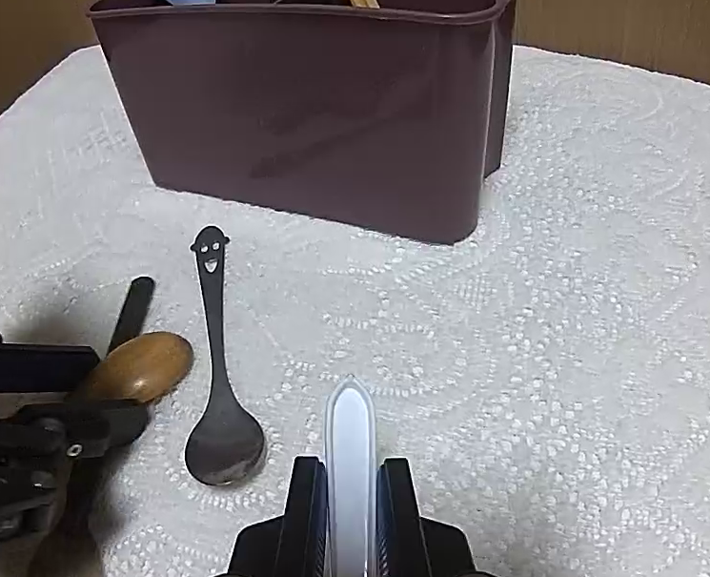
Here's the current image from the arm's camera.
**What is the distance between the camera and point x=308, y=288? Answer in a sentence.**
Relative to the camera, point x=308, y=288 sits at a depth of 24 centimetres.

**Depth estimate for point x=71, y=265, please. Answer in a sentence.**
The camera is separated from point x=71, y=265 by 27 centimetres.

**Estimate the distance from the camera to point x=409, y=354. Answer in a sentence.**
From the viewpoint of this photo, point x=409, y=354 is 22 centimetres away.

**Range to point x=699, y=240? Answer in a sentence.**
The distance between the lens and point x=699, y=240 is 24 centimetres.

